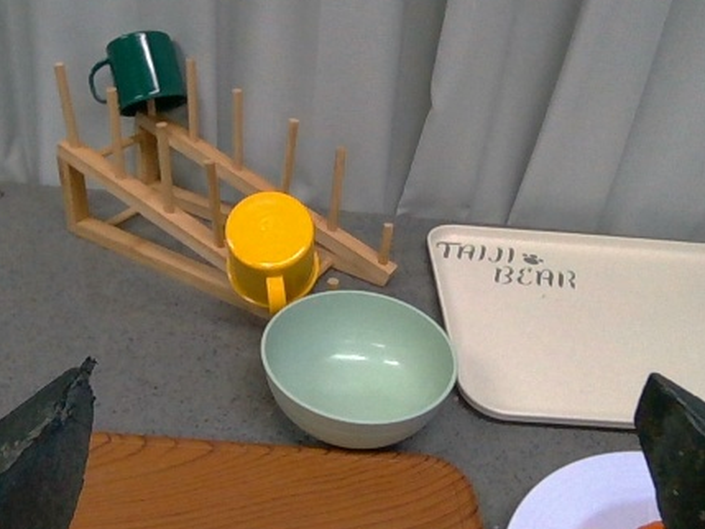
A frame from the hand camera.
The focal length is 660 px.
(1) Is it the spot at pixel (520, 61) or the spot at pixel (232, 418) that's farther from the camera?
Solution: The spot at pixel (520, 61).
(2) What's the depth of the green mug at (143, 68) in this frame (cm)? Roughly is fine.
Solution: 64 centimeters.
(3) Need to know the nearer one: the spot at pixel (68, 312) or the spot at pixel (173, 163).
Solution: The spot at pixel (68, 312).
(4) Find the distance between the green mug at (143, 68) and the spot at pixel (227, 299). I need it in cm. Roughly is fine.
Solution: 25 centimeters.
